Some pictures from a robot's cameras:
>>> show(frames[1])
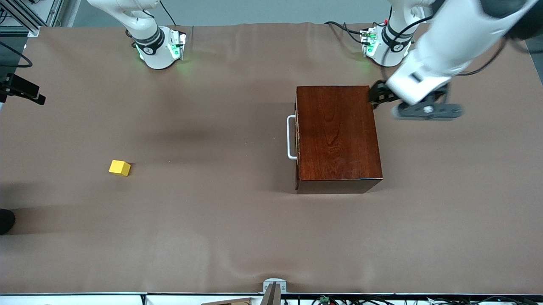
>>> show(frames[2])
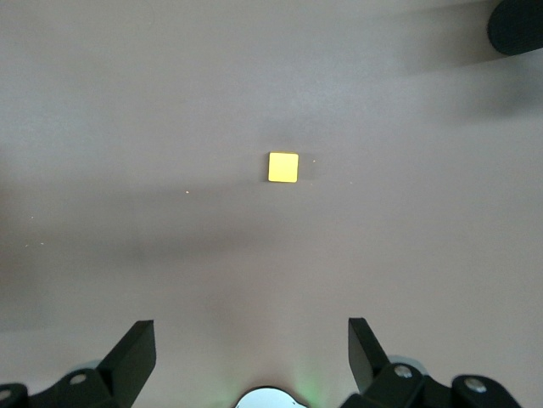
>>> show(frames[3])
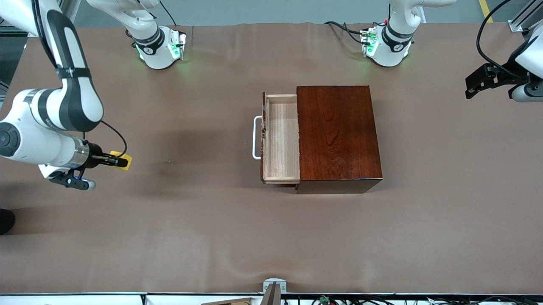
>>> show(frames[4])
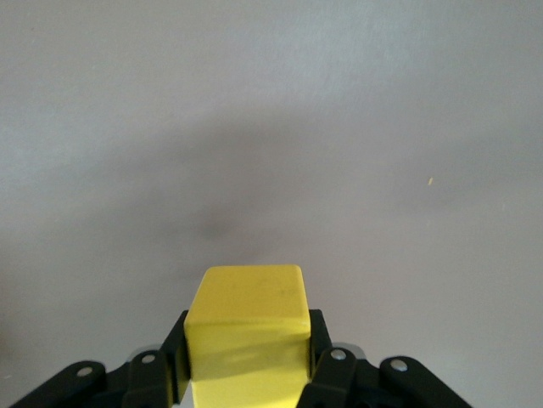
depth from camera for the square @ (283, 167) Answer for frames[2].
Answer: 57 centimetres.
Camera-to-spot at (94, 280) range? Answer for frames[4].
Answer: Roughly 37 centimetres from the viewpoint.
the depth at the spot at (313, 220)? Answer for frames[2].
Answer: I'd say 64 centimetres.
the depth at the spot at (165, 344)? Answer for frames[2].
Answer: Depth: 70 centimetres.
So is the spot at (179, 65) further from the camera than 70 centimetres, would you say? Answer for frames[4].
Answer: no
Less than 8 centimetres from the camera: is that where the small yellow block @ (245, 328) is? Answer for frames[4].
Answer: no
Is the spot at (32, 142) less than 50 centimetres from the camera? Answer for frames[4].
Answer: yes
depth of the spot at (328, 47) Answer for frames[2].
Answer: Close to 57 centimetres.
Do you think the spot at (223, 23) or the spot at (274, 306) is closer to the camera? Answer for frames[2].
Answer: The spot at (223, 23), it seems.
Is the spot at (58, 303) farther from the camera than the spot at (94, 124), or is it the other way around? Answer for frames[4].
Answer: It would be the spot at (58, 303).
